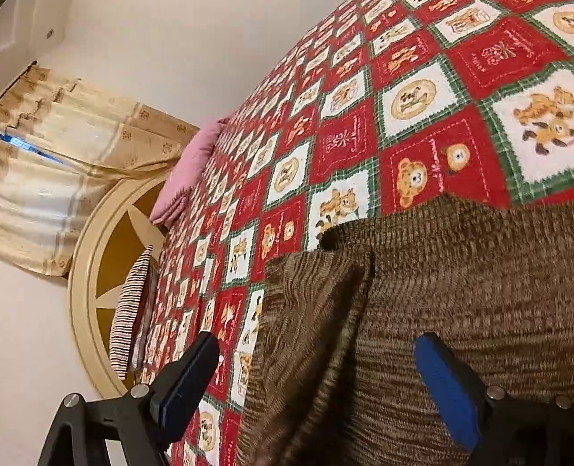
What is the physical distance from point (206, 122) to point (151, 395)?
2262 mm

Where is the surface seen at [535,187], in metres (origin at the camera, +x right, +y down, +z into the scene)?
(0.123, -0.027, 0.092)

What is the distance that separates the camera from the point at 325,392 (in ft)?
0.438

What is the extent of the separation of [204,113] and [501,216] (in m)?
2.222

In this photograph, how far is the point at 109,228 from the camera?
4.587ft

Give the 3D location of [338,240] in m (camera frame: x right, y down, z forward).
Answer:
(0.038, 0.006, 0.196)

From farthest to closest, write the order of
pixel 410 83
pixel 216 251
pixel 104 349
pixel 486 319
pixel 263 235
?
pixel 104 349, pixel 216 251, pixel 263 235, pixel 410 83, pixel 486 319

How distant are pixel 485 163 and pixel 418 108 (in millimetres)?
92

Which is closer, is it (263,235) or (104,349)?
(263,235)

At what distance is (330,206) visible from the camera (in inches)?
9.39

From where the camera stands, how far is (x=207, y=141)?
4.443ft

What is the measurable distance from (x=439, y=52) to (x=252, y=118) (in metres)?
0.657

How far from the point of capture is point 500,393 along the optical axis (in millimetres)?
51

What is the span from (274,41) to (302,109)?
1.612 metres

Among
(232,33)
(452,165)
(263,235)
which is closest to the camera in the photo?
(452,165)

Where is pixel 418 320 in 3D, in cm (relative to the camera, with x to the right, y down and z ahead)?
(6.6, 4.4, 12.2)

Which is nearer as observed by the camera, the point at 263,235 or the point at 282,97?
the point at 263,235

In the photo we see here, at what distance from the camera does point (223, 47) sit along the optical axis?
1.567 meters

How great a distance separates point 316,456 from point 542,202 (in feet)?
0.607

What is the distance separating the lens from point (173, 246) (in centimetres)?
109.7

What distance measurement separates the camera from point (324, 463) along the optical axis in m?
0.114

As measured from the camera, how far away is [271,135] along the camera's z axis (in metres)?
0.475

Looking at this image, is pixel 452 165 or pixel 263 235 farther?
pixel 263 235
